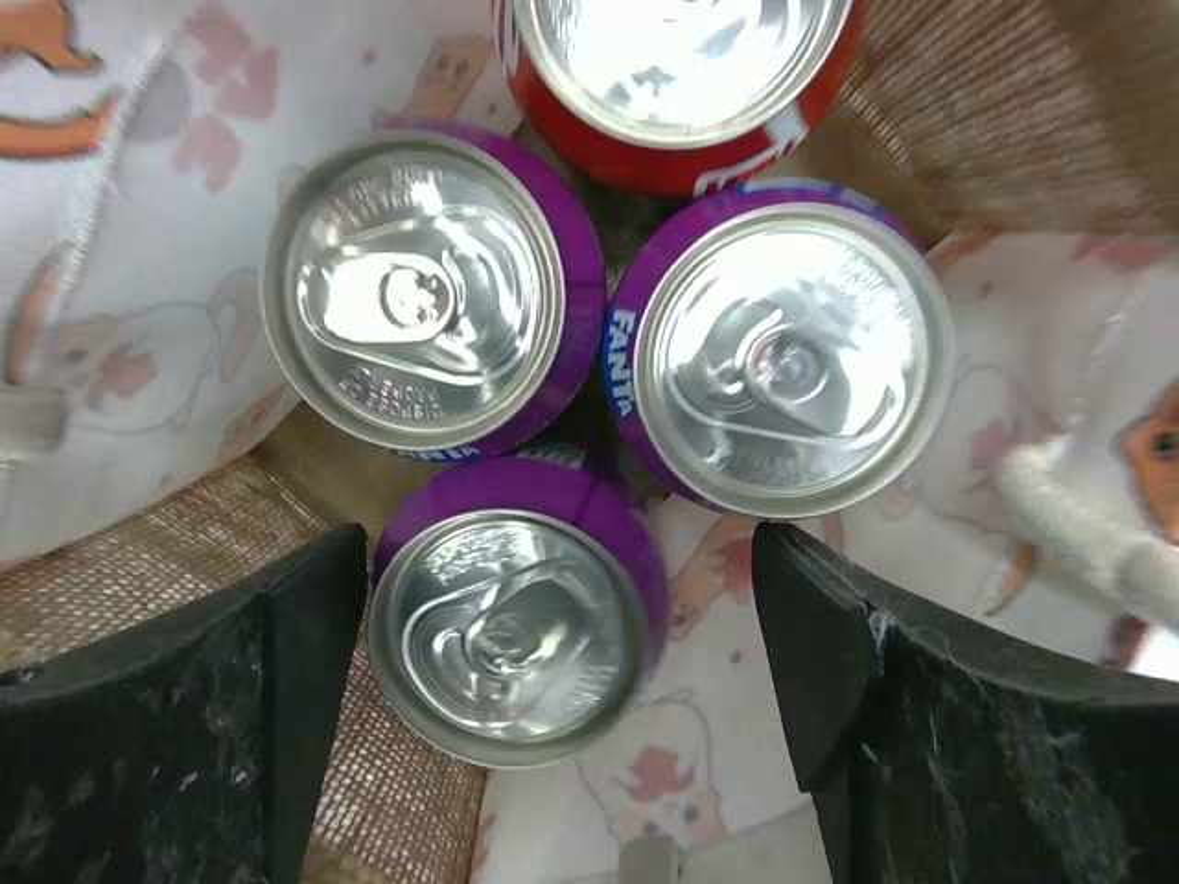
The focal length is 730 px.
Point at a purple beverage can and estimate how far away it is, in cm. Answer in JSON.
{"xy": [435, 275], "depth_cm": 12.3}
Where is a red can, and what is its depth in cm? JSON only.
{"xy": [660, 96], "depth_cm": 11.5}
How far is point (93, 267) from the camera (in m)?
0.12
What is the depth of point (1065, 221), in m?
0.14
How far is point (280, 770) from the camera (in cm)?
10.3
